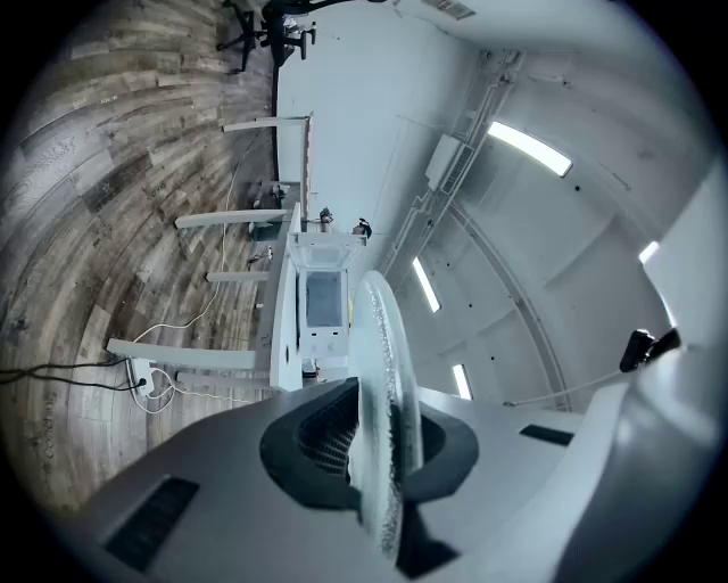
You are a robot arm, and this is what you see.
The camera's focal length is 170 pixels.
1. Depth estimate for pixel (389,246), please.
4266 millimetres
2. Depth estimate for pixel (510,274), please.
1958 millimetres
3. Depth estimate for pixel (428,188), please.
3113 millimetres
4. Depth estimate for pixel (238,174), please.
1281 millimetres
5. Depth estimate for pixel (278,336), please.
419 millimetres
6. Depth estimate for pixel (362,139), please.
2283 millimetres
